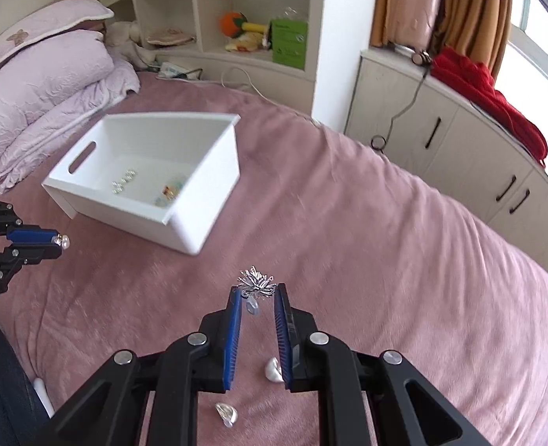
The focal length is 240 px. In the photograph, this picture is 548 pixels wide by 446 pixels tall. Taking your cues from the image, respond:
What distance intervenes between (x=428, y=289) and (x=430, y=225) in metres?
0.105

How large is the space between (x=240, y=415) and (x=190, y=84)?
698 millimetres

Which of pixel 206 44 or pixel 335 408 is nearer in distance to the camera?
pixel 335 408

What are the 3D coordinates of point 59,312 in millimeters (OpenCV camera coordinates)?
(-306, 126, 225)

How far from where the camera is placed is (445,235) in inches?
11.82

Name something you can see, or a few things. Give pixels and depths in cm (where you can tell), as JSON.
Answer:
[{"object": "red cloth", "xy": [486, 91]}, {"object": "silver spiky brooch", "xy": [255, 279], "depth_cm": 14.9}]

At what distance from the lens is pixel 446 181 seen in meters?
0.725

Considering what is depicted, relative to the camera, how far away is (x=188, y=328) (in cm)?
23.8

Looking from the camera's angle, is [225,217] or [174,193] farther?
[174,193]

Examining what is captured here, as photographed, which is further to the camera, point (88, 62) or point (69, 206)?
point (88, 62)

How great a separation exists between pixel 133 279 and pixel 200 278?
92 millimetres

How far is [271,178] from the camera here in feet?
1.185

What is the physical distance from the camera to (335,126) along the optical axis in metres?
0.768

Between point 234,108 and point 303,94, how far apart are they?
171 millimetres

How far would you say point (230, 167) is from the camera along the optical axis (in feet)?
1.066

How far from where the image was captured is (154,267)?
0.278 m

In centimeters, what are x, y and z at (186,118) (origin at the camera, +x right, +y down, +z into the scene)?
(-12.4, -15.2, 31.0)

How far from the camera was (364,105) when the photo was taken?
751mm
